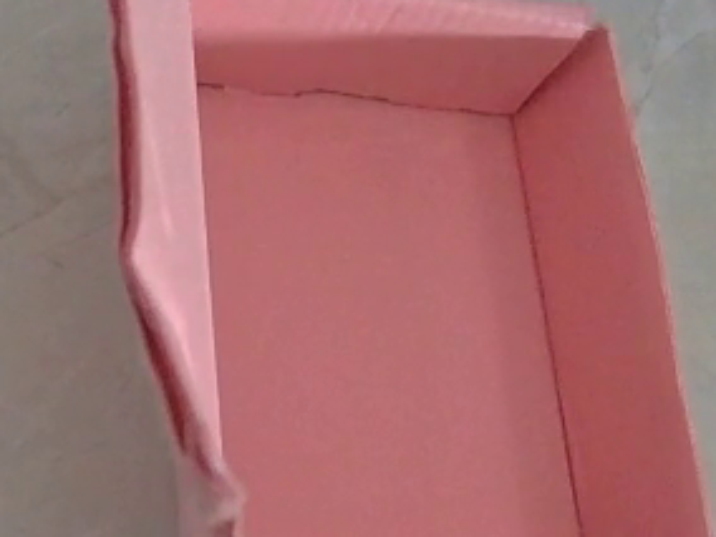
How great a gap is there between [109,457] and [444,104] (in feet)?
0.424

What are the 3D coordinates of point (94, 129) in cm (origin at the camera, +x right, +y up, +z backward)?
(-6.5, 3.4, -24.5)

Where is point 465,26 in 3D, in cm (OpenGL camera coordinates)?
(2.4, 5.6, -24.7)

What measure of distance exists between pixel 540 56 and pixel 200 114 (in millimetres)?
85

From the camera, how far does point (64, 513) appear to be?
0.204 meters

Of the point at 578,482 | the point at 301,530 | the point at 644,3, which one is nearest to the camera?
the point at 301,530

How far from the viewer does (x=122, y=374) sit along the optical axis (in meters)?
0.222

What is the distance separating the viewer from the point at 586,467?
0.794 feet

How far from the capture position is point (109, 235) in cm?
23.5

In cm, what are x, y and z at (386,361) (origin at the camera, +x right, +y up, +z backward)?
(0.7, -2.3, -24.2)

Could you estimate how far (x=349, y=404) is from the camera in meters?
0.234

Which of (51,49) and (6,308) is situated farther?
(51,49)

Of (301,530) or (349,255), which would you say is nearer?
(301,530)

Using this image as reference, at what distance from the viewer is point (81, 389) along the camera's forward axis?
0.217 metres

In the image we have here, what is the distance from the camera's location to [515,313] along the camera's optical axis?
10.19 inches

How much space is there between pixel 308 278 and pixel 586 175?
72 mm

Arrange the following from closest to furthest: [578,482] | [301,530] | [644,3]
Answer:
[301,530] < [578,482] < [644,3]

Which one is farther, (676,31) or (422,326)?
(676,31)

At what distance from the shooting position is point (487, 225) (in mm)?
266

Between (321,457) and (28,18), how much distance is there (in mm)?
133

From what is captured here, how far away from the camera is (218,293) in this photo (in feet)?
0.766

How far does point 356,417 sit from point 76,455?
0.066 m

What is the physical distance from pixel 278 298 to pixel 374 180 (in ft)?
0.141
